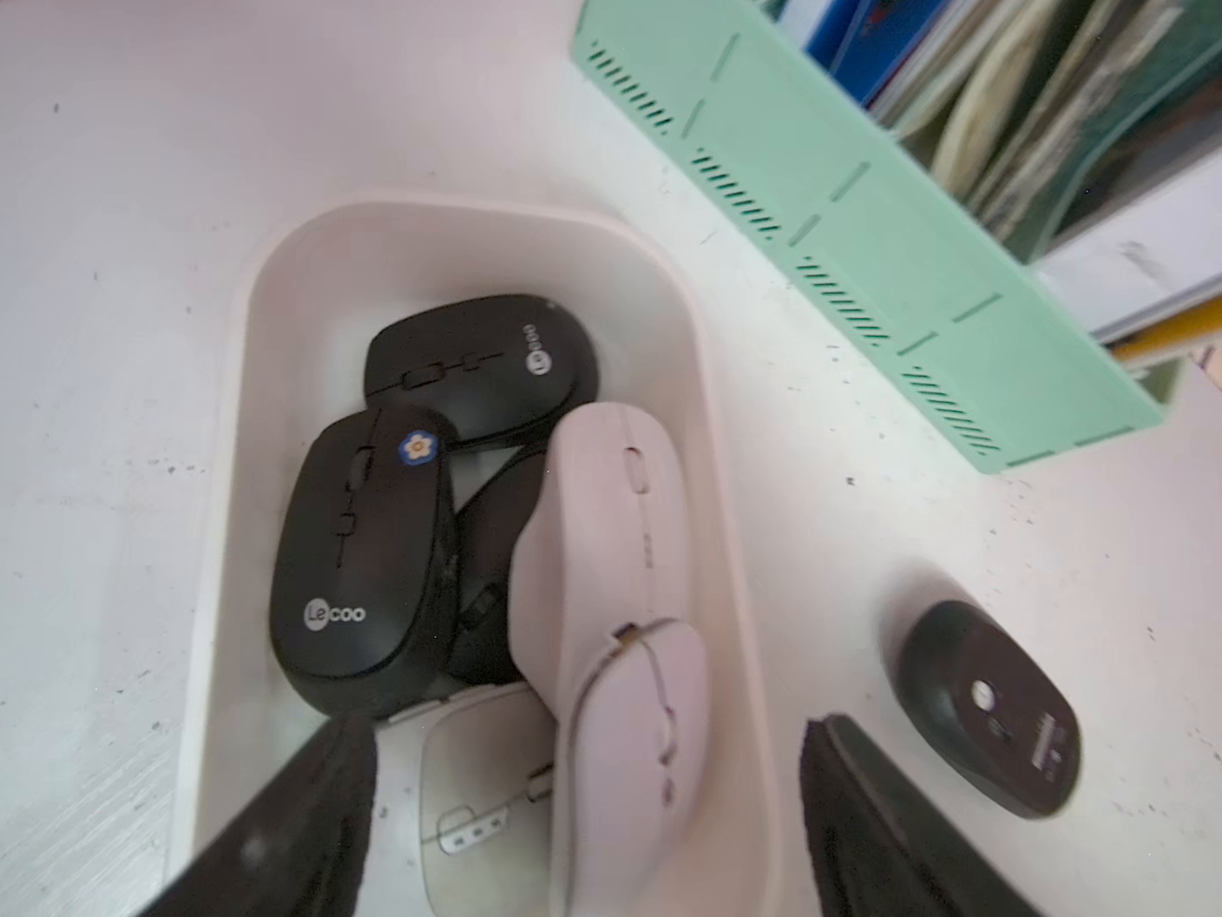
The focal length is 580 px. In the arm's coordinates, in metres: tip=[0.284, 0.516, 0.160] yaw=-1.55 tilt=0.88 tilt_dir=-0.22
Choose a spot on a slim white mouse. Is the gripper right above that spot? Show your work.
Slim white mouse: at (597, 573)
Going straight down, the gripper lands at: (509, 708)
Offset right in the image ≈ 0.021 m
Offset up in the image ≈ 0.039 m
Image right, in the arm's axes = (cos(yaw), sin(yaw)) = (cos(-1.55), sin(-1.55)) = (0.021, -1.000)
Image up, in the arm's axes = (-sin(yaw), cos(yaw)) = (1.000, 0.021)
Move = offset right × image right + offset up × image up = 0.021 × (0.021, -1.000) + 0.039 × (1.000, 0.021) = (0.039, -0.020) m
Goal = tip + move = (0.284, 0.516) + (0.039, -0.020) = (0.323, 0.496) m
Length of the move = √(0.039² + (-0.020)²) = 0.044 m
Lined up (within 0.02 m)? 0.044 ≥ 0.02, so no
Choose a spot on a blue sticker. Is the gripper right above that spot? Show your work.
Blue sticker: at (417, 450)
Going straight down, the gripper lands at: (509, 708)
Offset right in the image ≈ -0.040 m
Offset up in the image ≈ 0.079 m
Image right, in the arm's axes = (cos(yaw), sin(yaw)) = (cos(-1.55), sin(-1.55)) = (0.021, -1.000)
Image up, in the arm's axes = (-sin(yaw), cos(yaw)) = (1.000, 0.021)
Move = offset right × image right + offset up × image up = -0.040 × (0.021, -1.000) + 0.079 × (1.000, 0.021) = (0.078, 0.042) m
Goal = tip + move = (0.284, 0.516) + (0.078, 0.042) = (0.362, 0.558) m
Length of the move = √(0.078² + 0.042²) = 0.089 m
Lined up (within 0.02 m)? 0.089 ≥ 0.02, so no
